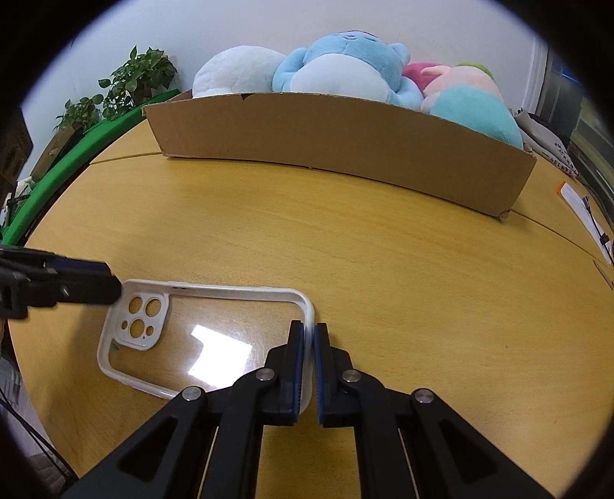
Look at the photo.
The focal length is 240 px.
### Find the depth of the surface at (242, 350). Give it in cm. Round it. Just the number.
12

### Give me the range from the camera to the surface at (276, 433). Give it in cm. Round it. Just the number.
10

### What is the distance between the surface at (469, 212) and the surface at (304, 308), measured point to point? Give it in cm. Round it. Just the number.
18

### Depth to the surface at (469, 212), please. Give it in cm. Round it. Just the number.
19

### what is distance of the surface at (410, 243) to the camera
Give it in cm. Round it. Just the number.
16

### How far are the surface at (274, 73) and the surface at (242, 350) from each other? Give it in cm. Round it. Just the number.
30

### What's the distance from my viewpoint to the surface at (323, 298)? Give it in cm. Round it. Just the number.
14

### How far apart, point to point, are the surface at (410, 243) and the surface at (276, 433)? Give it in cm. Round it. Just the number.
15

